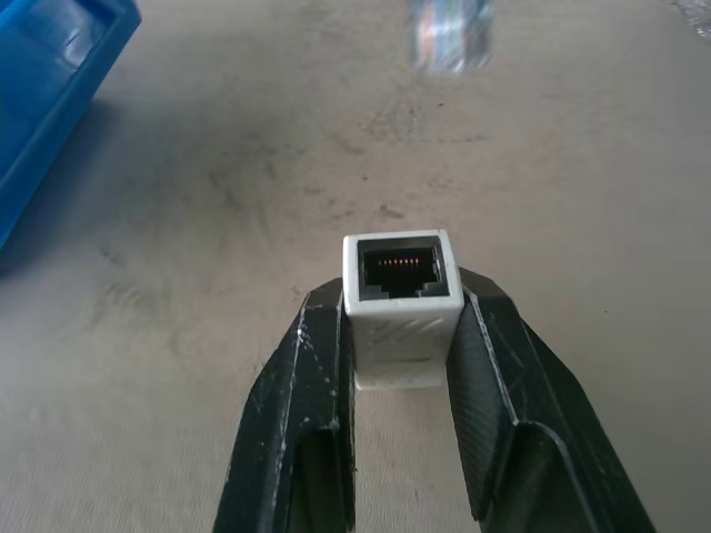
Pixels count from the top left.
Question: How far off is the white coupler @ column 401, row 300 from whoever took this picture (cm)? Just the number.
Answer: 8.1

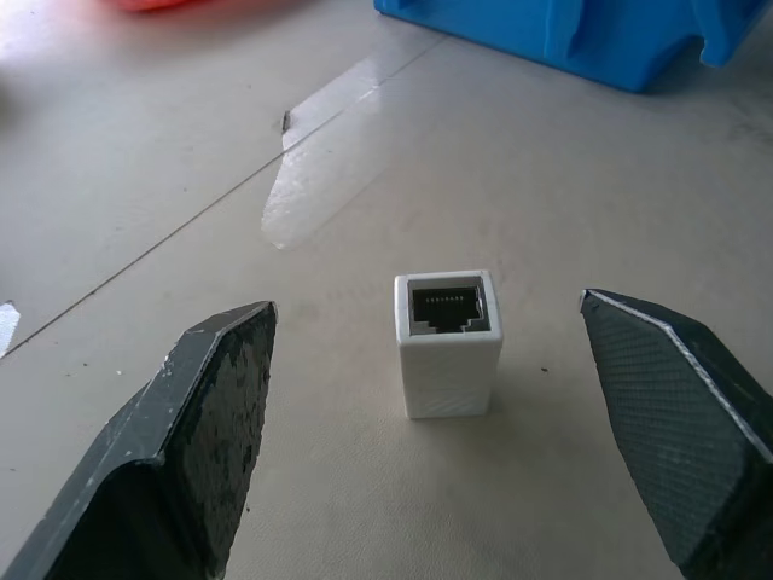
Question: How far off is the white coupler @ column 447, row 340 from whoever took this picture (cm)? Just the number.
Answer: 9.7

